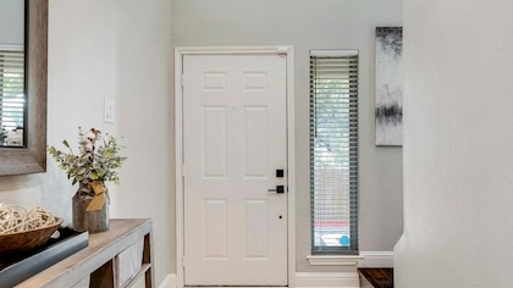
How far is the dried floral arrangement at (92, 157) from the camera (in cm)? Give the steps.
Edge pixels: (47, 149), (124, 149)
Real size: about 28.0 cm
Apparent size = 124 - 47 = 77 px
Focal length: about 360 px
Distance = focal length * real size / apparent size = 360 * 28.0 / 77 = 130.9 cm
